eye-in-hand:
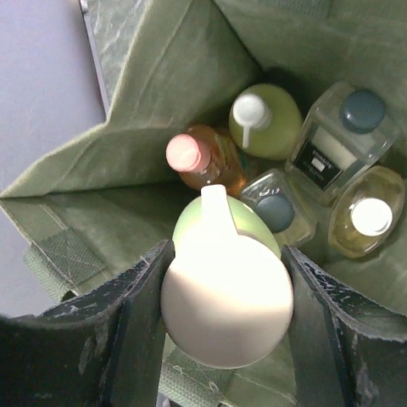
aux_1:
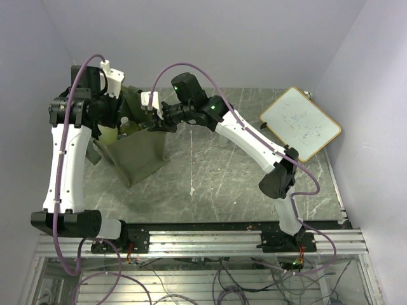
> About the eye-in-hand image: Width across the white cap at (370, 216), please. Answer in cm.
Approx. 3.1 centimeters
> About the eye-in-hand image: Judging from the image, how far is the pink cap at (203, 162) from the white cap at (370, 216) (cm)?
Approx. 14.9 centimeters
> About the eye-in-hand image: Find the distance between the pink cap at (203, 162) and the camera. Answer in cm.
Approx. 30.0 centimeters
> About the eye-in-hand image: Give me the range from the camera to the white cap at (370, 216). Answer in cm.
Approx. 26.5 centimeters
